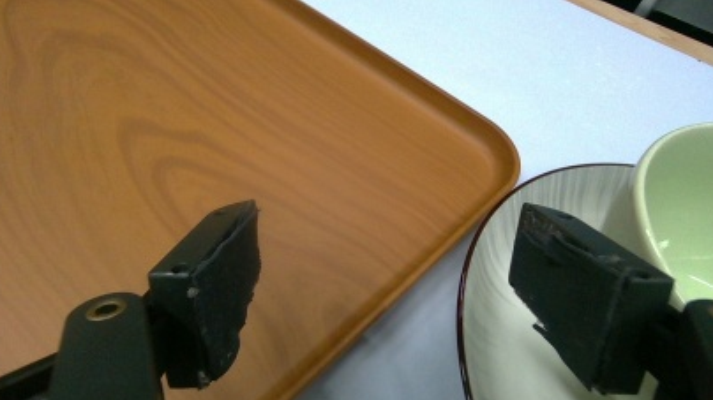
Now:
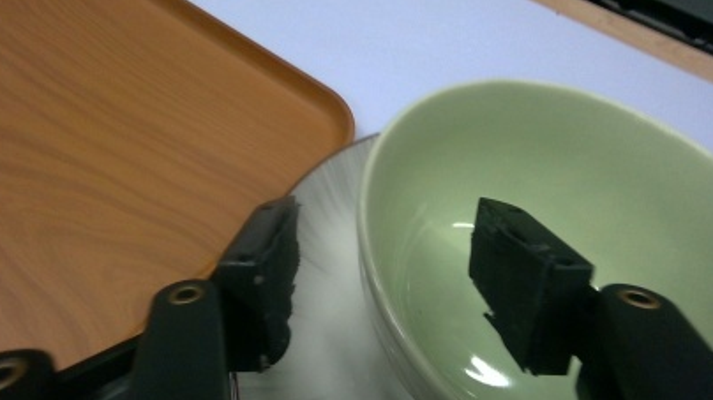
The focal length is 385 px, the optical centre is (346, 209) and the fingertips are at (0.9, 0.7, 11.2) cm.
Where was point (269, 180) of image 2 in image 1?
[438, 206]
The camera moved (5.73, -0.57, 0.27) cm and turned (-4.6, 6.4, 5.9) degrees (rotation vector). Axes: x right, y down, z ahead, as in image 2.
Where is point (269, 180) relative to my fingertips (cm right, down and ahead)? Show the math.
In image 1: (438, 206)
Lens distortion: small
Corrected for the turn = (438, 206) rotated by (4.6, -6.4, -5.9) degrees = (392, 168)
Parallax in x = 392 - 269 = 123 px
Pixels from centre = 392 - 346 = 46 px
Depth = (focal length · move right - pixels from centre · move ahead) / parallax = (385 · 5.73 - 46 · 0.27) / 123 = (2206.05 - 12.42) / 123 = 2193.63 / 123 = 17.8 cm
Right of the camera = (x - centre x) · depth / focal length = (269 - 346) · 17.8 / 385 = -3.6 cm
Down from the camera = (y - centre y) · depth / focal length = (180 - 209) · 17.8 / 385 = -1.3 cm
Offset = (right, down, depth) - fingertips = (-3.6, -1.3, 17.8) - (0.9, 0.7, 11.2) = (-4.5, -2.0, 6.6) cm
Would the fingertips close on that exact spot? no
